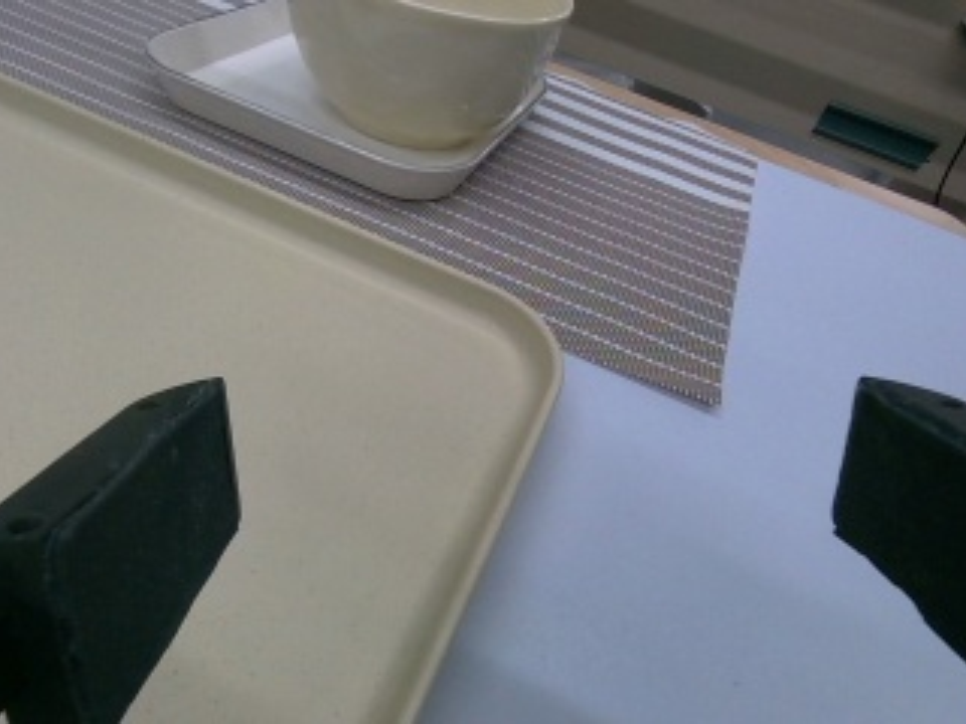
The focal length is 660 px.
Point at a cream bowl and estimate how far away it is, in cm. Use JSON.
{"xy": [424, 67], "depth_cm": 24.1}
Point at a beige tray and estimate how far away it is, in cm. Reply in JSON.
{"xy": [73, 273], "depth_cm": 18.8}
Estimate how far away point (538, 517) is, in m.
0.167
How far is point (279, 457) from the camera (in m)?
0.159
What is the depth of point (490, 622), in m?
0.144
